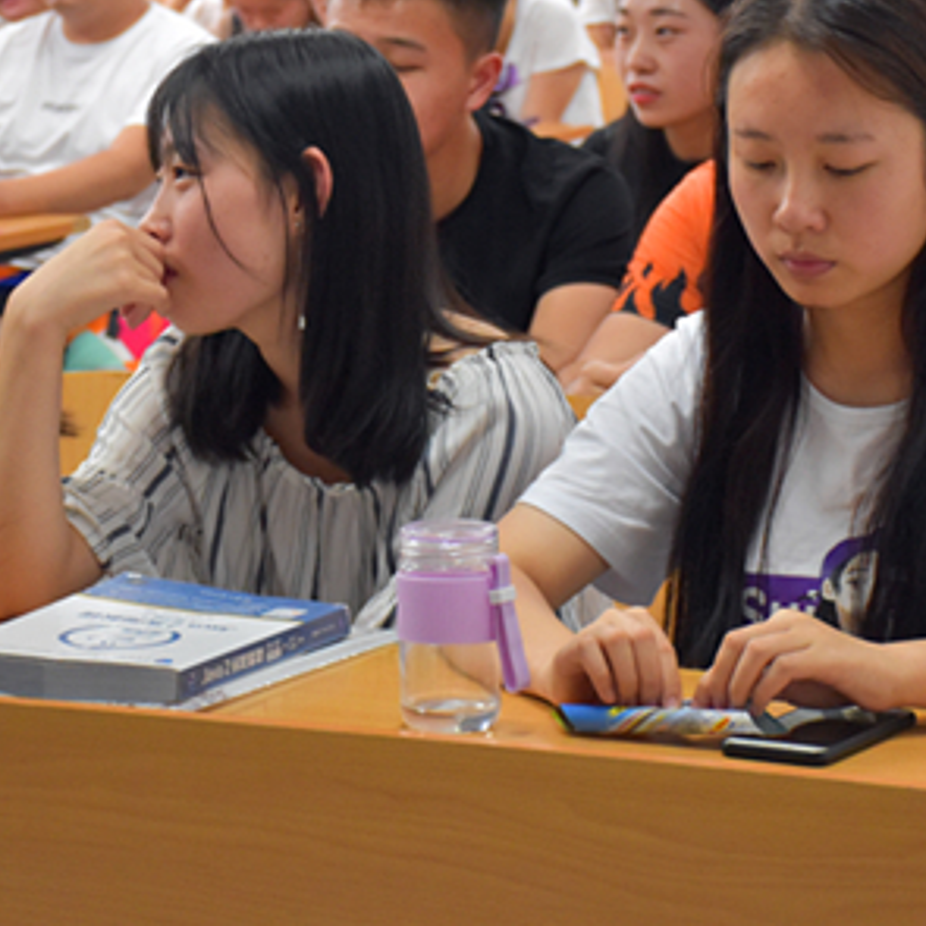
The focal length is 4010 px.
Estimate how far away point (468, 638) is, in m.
2.62
